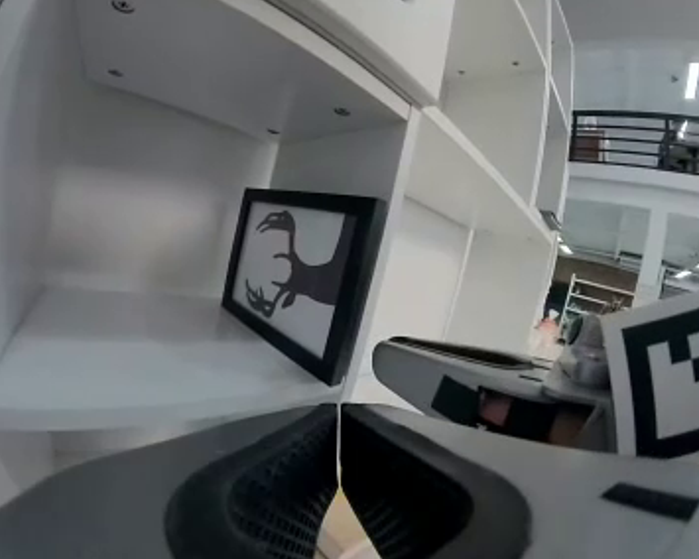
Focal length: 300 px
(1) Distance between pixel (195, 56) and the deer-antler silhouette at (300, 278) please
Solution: 20.3 cm
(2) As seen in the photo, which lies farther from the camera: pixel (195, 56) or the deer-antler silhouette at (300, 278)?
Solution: the deer-antler silhouette at (300, 278)
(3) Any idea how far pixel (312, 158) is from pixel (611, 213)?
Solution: 623.7 cm
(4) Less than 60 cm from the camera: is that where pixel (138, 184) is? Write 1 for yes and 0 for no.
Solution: 1
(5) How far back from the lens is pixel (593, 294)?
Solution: 484.7 cm
